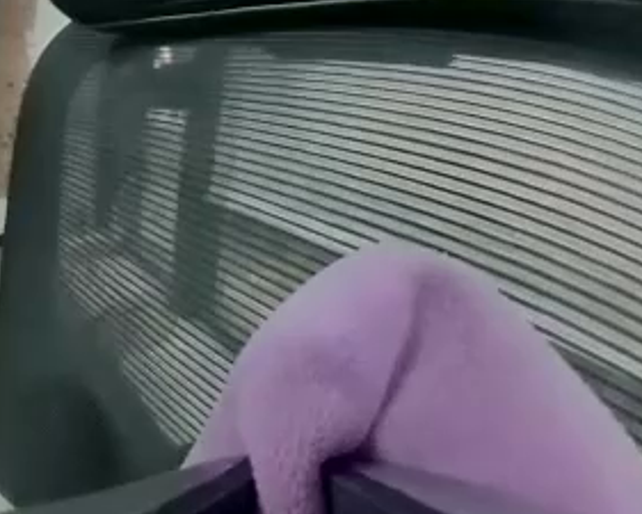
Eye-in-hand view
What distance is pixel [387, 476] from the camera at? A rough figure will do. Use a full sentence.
The camera is separated from pixel [387, 476] by 3 in.
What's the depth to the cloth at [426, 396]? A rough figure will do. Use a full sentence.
As far as I can tell, the cloth at [426, 396] is 4 in from the camera.
